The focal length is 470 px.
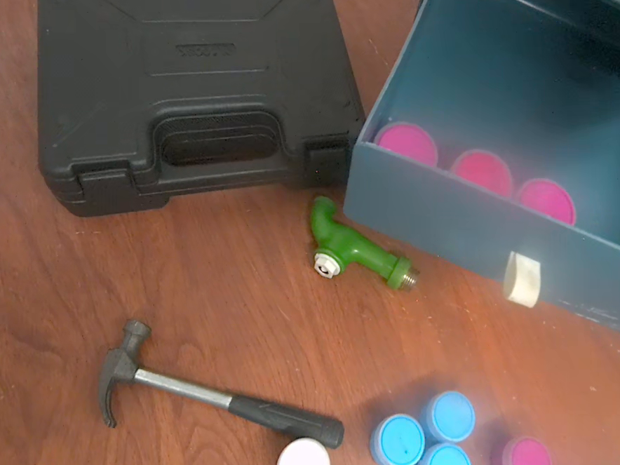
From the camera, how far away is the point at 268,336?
376 mm

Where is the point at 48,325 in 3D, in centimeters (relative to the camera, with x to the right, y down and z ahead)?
(-18.0, 6.3, 37.7)

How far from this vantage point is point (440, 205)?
20.3cm

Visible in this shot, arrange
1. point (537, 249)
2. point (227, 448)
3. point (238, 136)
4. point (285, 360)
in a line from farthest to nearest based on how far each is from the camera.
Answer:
1. point (238, 136)
2. point (285, 360)
3. point (227, 448)
4. point (537, 249)

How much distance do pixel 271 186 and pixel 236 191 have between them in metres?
0.029

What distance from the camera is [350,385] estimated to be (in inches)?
14.30

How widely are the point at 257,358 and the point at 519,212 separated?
0.798ft

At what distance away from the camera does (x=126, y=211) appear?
0.404 meters

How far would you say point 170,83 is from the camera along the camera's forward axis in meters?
0.386

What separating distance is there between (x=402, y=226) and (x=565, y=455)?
26.1 cm

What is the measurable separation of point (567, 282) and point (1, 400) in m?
0.364

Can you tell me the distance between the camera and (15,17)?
48.7 cm

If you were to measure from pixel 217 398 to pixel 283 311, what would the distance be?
76mm

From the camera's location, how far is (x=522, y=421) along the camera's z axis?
0.356 meters

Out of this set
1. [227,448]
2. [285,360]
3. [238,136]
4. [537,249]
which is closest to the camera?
[537,249]

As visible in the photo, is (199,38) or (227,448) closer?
(227,448)

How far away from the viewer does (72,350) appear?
36.9 centimetres

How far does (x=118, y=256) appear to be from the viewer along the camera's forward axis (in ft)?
1.309

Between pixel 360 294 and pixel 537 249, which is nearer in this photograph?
pixel 537 249

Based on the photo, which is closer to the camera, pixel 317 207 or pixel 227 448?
pixel 227 448

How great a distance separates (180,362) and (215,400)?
4.0 centimetres

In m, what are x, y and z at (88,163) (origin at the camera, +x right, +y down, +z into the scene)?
(-0.145, -0.043, 0.358)

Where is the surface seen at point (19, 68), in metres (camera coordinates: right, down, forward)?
(-0.242, -0.132, 0.466)
